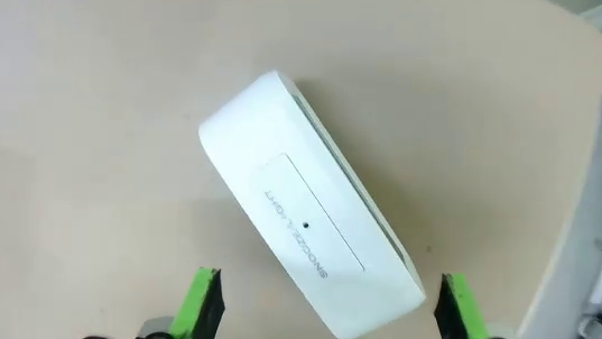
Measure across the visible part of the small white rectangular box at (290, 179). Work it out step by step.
Physical size ≈ 13.0 cm
Opposite edges: (235, 97), (387, 322)
Apparent size = sqrt((387 - 235)^2 + (322 - 97)^2) = 272 px
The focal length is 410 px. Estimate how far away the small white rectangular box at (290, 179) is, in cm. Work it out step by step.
Depth = focal length * physical size / apparent size = 410 * 13.0 / 272 = 19.6 cm
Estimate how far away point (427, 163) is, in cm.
23.7
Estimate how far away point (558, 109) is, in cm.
22.7
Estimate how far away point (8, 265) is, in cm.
27.0
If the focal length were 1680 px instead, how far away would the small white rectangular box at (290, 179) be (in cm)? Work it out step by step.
Depth = focal length * physical size / apparent size = 1680 * 13.0 / 272 = 80.3 cm
